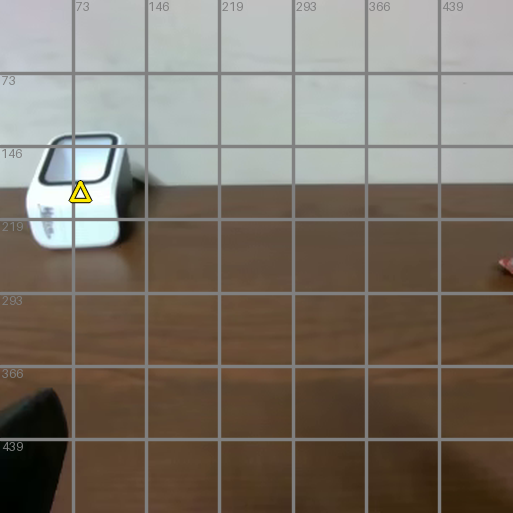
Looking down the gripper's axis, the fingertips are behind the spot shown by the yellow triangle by 35 centimetres.
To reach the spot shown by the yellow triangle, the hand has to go left.
